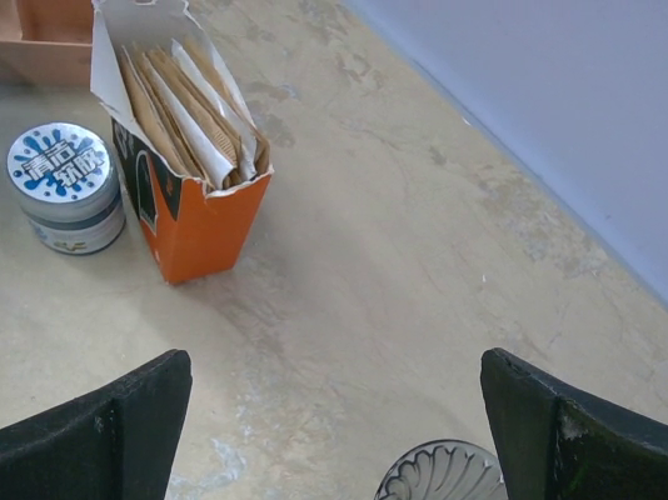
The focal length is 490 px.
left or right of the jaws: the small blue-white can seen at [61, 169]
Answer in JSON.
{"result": "left"}
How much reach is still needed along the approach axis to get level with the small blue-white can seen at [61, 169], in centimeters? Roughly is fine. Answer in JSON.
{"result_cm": 18}
